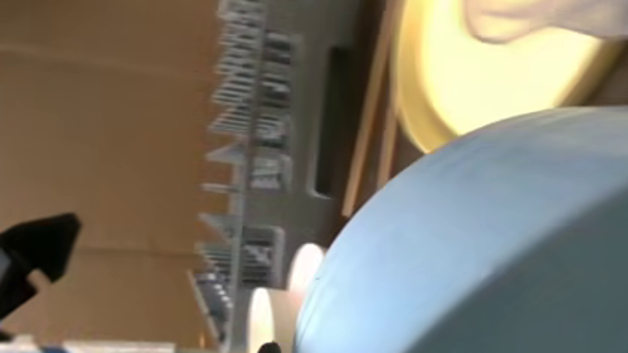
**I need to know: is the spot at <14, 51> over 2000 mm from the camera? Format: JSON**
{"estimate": false}

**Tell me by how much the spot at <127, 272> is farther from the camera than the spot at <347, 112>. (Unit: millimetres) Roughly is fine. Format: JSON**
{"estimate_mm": 510}

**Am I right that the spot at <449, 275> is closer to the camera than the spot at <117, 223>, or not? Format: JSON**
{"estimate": true}

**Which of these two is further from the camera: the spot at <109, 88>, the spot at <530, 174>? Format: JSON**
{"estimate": "spot at <109, 88>"}

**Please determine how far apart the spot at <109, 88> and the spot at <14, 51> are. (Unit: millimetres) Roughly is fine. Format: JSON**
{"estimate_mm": 190}

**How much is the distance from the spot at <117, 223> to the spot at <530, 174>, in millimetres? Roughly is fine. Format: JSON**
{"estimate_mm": 1026}

